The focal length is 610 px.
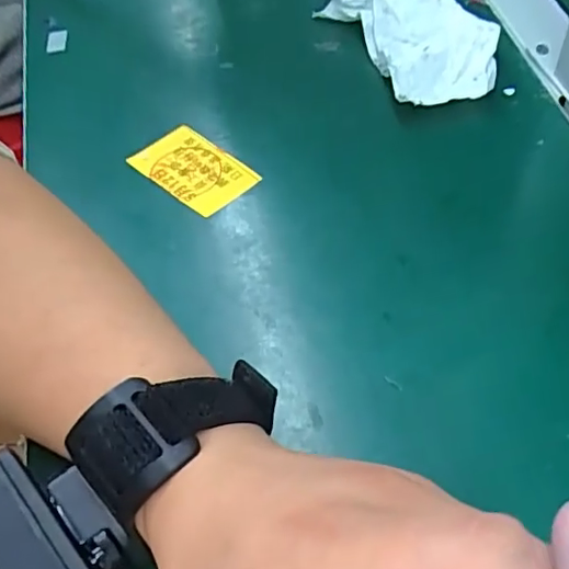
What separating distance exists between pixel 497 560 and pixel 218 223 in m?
0.235

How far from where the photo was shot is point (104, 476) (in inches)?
7.34

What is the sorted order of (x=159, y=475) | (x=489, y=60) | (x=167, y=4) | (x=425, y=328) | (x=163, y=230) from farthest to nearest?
(x=167, y=4), (x=489, y=60), (x=163, y=230), (x=425, y=328), (x=159, y=475)

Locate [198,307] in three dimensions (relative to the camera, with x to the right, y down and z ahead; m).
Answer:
(-0.039, 0.011, 0.287)

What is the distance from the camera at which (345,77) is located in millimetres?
388

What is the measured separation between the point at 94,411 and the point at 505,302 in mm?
187

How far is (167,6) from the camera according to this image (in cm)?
49.6

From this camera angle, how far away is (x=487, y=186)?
0.324 m

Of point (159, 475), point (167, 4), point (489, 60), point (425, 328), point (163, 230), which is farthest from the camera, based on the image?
point (167, 4)

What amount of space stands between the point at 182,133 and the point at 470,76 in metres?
0.163

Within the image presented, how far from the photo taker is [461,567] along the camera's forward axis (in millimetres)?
111

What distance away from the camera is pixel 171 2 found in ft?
1.621

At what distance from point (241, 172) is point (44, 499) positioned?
0.194 m

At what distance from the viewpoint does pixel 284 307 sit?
285 millimetres

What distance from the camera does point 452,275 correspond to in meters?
0.293

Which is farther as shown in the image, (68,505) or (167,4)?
(167,4)

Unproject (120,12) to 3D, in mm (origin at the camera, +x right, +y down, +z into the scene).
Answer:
(-122, -202, 501)

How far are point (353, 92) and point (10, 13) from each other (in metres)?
0.472

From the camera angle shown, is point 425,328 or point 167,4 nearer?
point 425,328

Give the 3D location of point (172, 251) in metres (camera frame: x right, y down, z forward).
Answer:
(-0.054, -0.015, 0.312)

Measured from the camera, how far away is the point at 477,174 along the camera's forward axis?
329mm

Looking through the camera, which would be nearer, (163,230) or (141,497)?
(141,497)

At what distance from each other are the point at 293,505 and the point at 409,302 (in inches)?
6.35
